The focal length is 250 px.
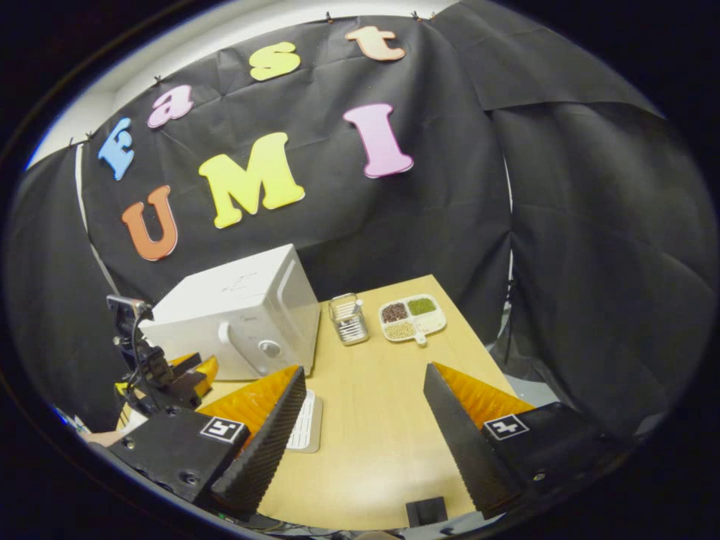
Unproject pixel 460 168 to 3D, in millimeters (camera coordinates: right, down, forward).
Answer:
(365, -423, 750)

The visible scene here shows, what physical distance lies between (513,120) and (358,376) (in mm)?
1039

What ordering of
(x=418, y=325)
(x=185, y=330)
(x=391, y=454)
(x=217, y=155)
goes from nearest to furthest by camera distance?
1. (x=391, y=454)
2. (x=185, y=330)
3. (x=418, y=325)
4. (x=217, y=155)

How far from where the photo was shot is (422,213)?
813 millimetres

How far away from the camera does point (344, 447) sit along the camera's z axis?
0.308m

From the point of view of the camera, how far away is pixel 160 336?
0.429 meters

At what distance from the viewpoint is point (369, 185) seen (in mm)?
765

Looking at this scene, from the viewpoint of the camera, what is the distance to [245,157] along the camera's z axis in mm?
704

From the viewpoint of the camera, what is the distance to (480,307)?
1.016m

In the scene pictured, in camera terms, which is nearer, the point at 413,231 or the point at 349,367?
the point at 349,367

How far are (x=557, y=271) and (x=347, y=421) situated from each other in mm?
881

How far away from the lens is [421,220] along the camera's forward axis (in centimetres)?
82.3

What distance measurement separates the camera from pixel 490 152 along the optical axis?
2.361 ft

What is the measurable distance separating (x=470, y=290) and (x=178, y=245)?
49.23 inches

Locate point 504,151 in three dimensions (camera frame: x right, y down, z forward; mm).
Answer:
(557, -521, 694)

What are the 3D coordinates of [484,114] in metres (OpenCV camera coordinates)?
(0.492, -0.700, 0.652)

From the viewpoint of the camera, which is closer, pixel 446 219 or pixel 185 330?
pixel 185 330

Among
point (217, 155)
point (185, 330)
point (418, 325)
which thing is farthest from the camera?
point (217, 155)

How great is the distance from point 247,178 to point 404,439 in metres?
0.949

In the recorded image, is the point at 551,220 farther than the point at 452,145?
No

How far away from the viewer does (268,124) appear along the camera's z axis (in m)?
0.660

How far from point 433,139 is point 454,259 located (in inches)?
20.67

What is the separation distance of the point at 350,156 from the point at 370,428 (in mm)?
849
